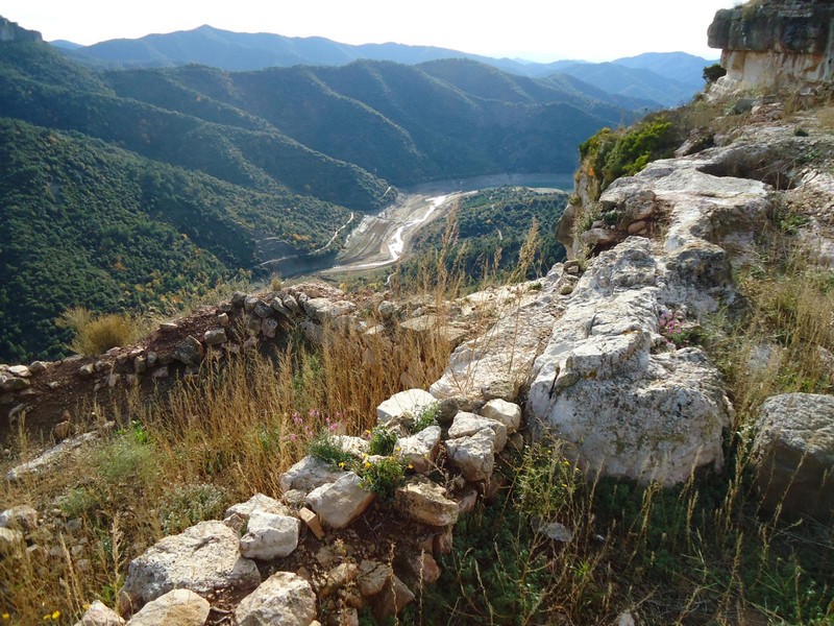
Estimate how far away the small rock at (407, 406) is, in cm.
326.5
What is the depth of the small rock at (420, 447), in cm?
267.0
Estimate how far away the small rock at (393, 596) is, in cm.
220.1
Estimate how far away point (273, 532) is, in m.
2.245
